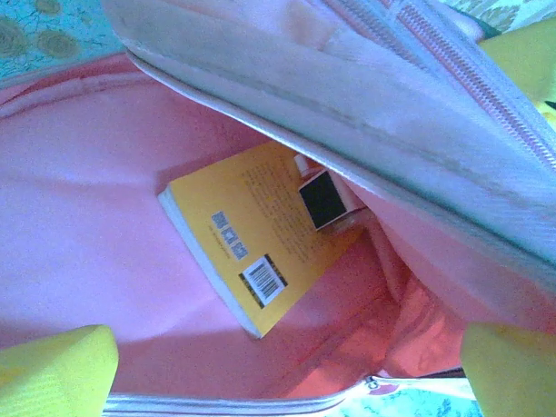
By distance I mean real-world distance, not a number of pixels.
Please determine how far apart point (42, 410) and point (47, 351) are. Tell me briefly. -> Approximately 0.013 m.
What's the as-the-crow-flies distance from point (94, 411) to point (521, 24)? Tell me briefly. -> 0.723 m
Please identify which of point (42, 410) and point (543, 96) is nearest the camera. Tell me briefly. -> Point (42, 410), by the look of it.
What is the distance between the camera and point (94, 411)? Tell me briefly. -> 0.085 m, roughly.
How much distance separates the camera from point (521, 24)? Answer in a sentence. -> I'd estimate 0.552 m.
From this vantage point, how far off is point (458, 409)? Tell me briefly. -> Maybe 0.478 m.
